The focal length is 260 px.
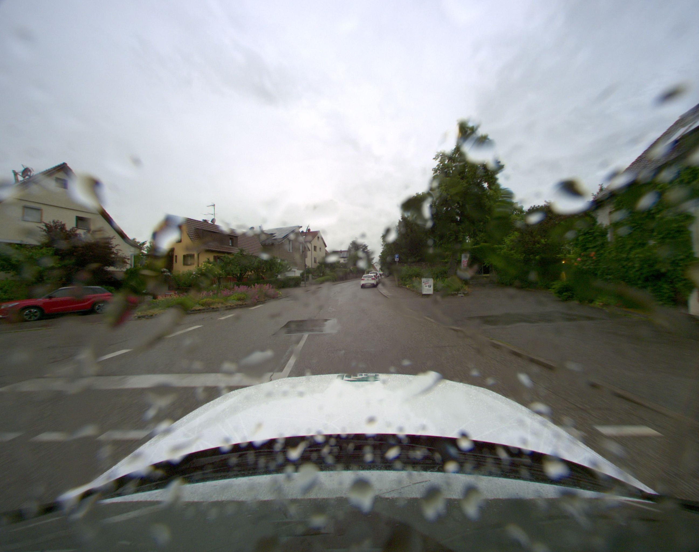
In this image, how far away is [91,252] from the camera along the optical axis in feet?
53.0

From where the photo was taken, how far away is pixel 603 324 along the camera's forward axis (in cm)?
647

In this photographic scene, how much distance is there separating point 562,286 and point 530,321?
604 centimetres

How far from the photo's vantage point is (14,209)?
1583 centimetres

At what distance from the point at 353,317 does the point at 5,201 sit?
72.8 feet

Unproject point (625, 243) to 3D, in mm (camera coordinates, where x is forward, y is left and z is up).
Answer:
(8853, -9170, 1041)

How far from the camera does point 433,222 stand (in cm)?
2075

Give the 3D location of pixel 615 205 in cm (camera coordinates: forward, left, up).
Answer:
(929, -929, 242)

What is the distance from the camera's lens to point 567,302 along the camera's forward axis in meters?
10.6

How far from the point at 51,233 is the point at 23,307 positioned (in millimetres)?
5360

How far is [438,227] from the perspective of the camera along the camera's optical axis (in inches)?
790

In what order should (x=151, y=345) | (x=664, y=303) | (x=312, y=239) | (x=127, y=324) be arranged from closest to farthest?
1. (x=151, y=345)
2. (x=664, y=303)
3. (x=127, y=324)
4. (x=312, y=239)

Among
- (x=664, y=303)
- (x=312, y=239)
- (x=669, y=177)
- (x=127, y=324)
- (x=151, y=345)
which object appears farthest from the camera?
(x=312, y=239)

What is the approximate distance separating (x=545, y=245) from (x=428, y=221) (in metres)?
7.80

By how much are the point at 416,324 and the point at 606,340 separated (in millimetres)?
4073

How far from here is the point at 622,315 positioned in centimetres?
748

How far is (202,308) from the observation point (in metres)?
12.7

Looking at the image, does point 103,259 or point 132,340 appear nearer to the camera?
point 132,340

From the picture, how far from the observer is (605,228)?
10283 mm

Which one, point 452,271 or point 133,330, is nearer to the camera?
point 133,330

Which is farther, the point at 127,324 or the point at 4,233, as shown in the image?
the point at 4,233

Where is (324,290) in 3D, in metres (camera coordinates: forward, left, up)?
(25.87, 2.97, -1.59)

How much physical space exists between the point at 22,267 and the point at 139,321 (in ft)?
32.7
